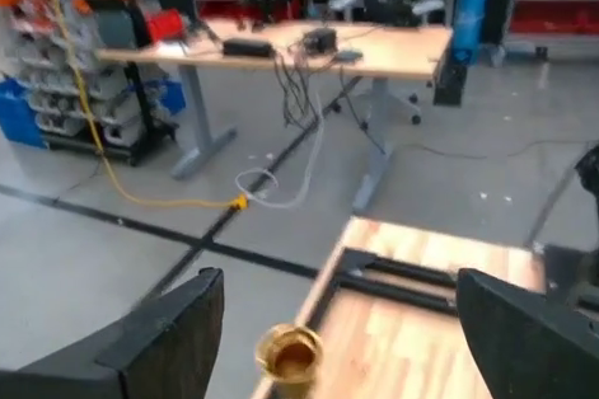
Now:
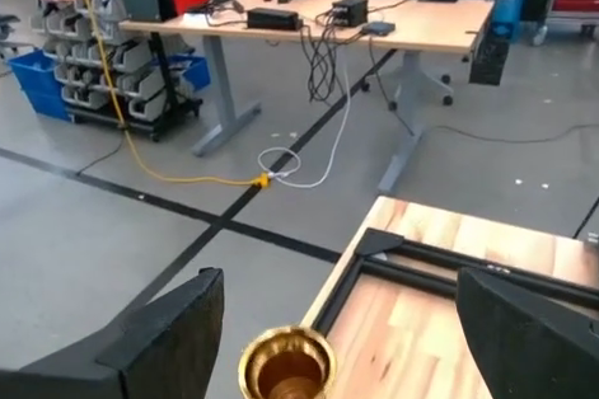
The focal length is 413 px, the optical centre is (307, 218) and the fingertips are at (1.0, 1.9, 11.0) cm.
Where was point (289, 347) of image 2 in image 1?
[293, 340]
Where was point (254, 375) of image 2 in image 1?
[272, 358]
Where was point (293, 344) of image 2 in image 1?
[295, 339]
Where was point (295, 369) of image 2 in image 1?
[297, 357]
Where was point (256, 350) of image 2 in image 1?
[270, 341]
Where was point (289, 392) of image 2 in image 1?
[294, 371]
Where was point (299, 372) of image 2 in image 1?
[300, 359]
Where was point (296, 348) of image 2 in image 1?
[298, 341]
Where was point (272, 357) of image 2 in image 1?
[282, 347]
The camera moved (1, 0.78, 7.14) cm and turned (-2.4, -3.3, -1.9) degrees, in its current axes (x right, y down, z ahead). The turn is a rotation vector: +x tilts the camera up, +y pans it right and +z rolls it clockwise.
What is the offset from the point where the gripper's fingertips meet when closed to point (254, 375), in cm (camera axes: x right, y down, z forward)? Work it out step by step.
Same point in image 1: (272, 358)
Lens distortion: small
Without the rotation = (272, 358) rotated by (2.4, 3.3, 1.9) degrees = (292, 338)
Shift in x = 292 − 254 = 38 px
Pixels from centre = 292 − 307 = -15 px
Depth = (focal length × move right − pixels from centre × move ahead) / shift = (413 × 1 − (-15) × 7.14) / 38 = (413 − (-107.1)) / 38 = 520.1 / 38 = 13.7 cm
Right of the camera = (x − centre x) × depth / focal length = (254 − 307) × 13.7 / 413 = -1.8 cm
Down from the camera = (y − centre y) × depth / focal length = (375 − 218) × 13.7 / 413 = 5.2 cm
From the fingertips = (right, down, depth) − fingertips = (-1.8, 5.2, 13.7) − (1.0, 1.9, 11.0) = (-2.8, 3.3, 2.7) cm
Is that point where the fingertips would close? no
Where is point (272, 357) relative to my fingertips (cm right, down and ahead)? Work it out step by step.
Same point in image 1: (282, 347)
Lens distortion: small
Without the rotation = (282, 347) rotated by (2.4, 3.3, 1.9) degrees = (302, 328)
Shift in x = 302 − 272 = 30 px
Pixels from centre = 302 − 307 = -5 px
Depth = (focal length × move right − pixels from centre × move ahead) / shift = (413 × 1 − (-5) × 7.14) / 30 = (413 − (-35.7)) / 30 = 448.7 / 30 = 15.0 cm
Right of the camera = (x − centre x) × depth / focal length = (272 − 307) × 15.0 / 413 = -1.3 cm
Down from the camera = (y − centre y) × depth / focal length = (357 − 218) × 15.0 / 413 = 5.0 cm
From the fingertips = (right, down, depth) − fingertips = (-1.3, 5.0, 15.0) − (1.0, 1.9, 11.0) = (-2.3, 3.1, 4.0) cm
Is that point where the fingertips would close? no
